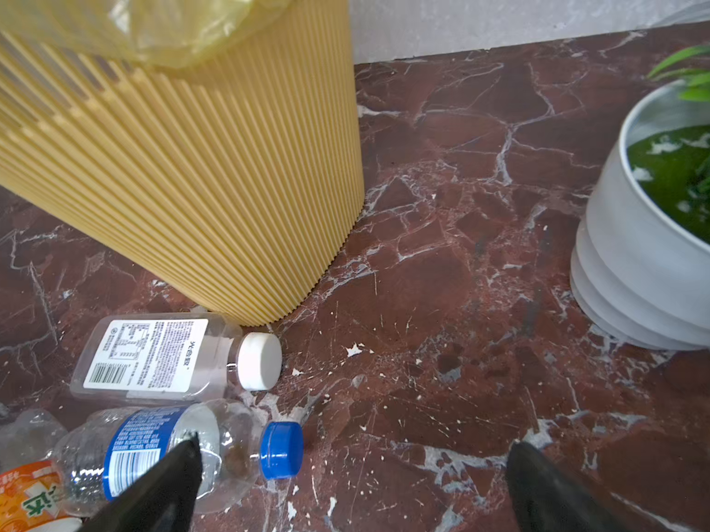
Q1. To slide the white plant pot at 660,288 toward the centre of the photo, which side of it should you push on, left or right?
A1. right

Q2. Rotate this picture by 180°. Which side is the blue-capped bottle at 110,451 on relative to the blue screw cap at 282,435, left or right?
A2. right

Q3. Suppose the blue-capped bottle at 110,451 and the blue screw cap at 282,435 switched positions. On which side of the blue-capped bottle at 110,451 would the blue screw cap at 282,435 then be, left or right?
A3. left

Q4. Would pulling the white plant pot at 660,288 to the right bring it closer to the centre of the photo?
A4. no

